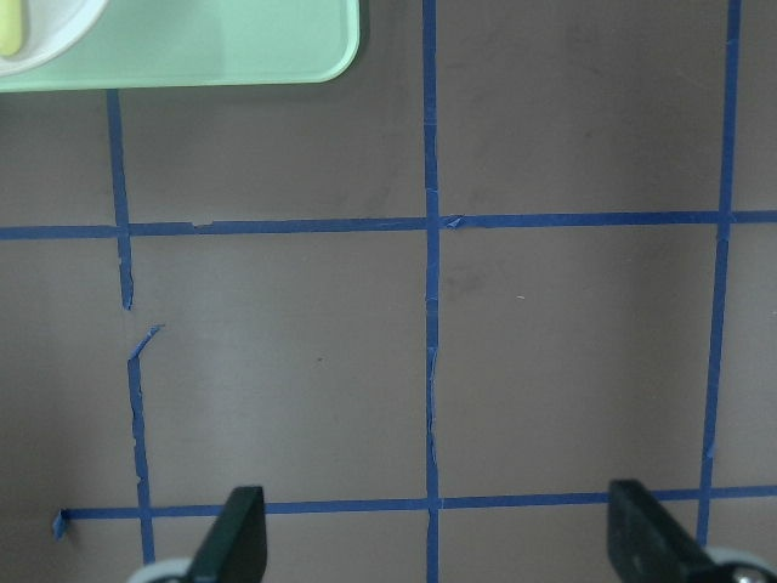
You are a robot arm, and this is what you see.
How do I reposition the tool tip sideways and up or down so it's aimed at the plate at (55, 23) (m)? 0.264 m to the left, 0.230 m up
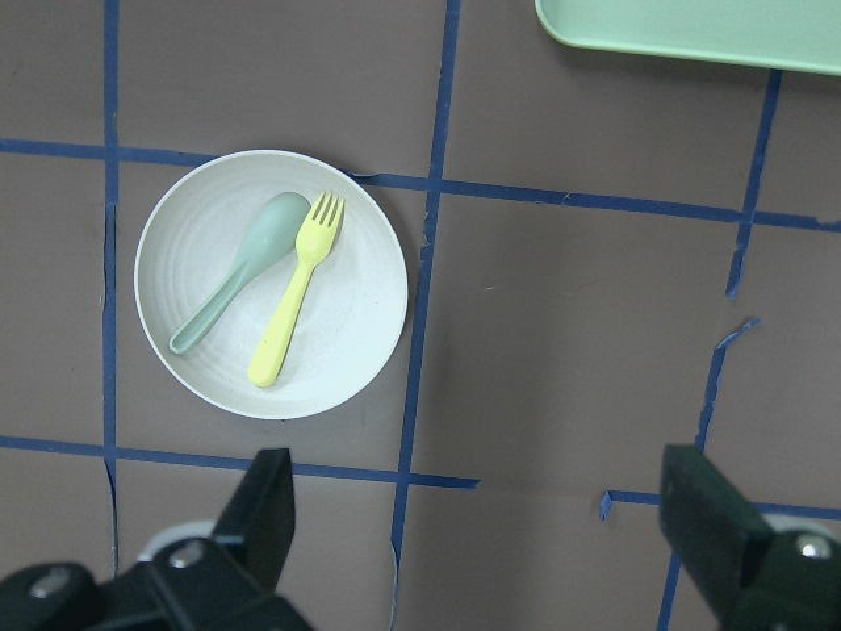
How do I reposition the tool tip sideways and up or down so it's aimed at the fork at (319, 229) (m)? 0.099 m to the left, 0.039 m up
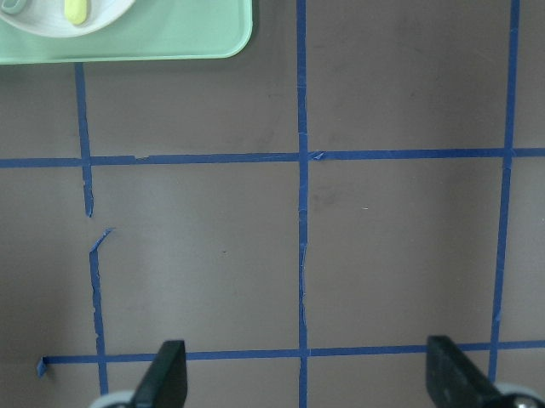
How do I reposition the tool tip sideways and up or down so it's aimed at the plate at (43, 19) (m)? 0.260 m to the left, 0.228 m up
